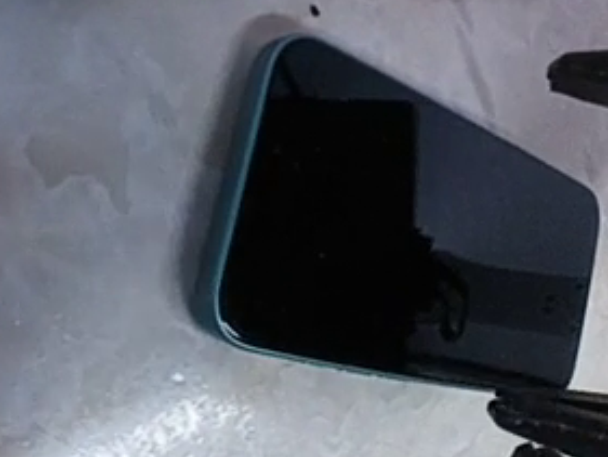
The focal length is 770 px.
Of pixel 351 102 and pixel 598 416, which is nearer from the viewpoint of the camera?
pixel 598 416

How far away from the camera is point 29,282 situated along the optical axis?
0.141 m

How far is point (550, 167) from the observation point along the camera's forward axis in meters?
0.240

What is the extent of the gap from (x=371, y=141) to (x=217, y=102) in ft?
0.135

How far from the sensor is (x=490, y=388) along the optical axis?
0.222m

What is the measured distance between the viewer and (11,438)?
0.139m

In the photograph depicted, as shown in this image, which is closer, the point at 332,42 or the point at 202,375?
the point at 202,375

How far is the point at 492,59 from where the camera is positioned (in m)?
0.227

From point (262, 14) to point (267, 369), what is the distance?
0.082 m

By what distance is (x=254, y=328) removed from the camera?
16.4 centimetres

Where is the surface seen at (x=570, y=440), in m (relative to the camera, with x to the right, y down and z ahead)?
(0.058, 0.047, 0.157)

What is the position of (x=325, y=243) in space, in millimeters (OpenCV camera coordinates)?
(5, 4, 177)

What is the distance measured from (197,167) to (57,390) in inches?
2.20

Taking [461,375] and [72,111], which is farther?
[461,375]

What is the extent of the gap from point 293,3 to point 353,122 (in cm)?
3.2

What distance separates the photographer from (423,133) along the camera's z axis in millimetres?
199

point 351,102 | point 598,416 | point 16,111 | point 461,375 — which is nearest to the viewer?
point 16,111

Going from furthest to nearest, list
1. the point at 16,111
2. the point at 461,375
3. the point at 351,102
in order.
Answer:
the point at 461,375 > the point at 351,102 > the point at 16,111

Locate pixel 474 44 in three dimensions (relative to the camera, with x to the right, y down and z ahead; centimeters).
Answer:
(5.2, -5.4, 22.1)

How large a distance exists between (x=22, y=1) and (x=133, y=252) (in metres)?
0.056

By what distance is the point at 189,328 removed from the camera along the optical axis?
6.42 inches

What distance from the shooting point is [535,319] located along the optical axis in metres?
0.233

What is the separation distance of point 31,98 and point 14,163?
1.3 centimetres
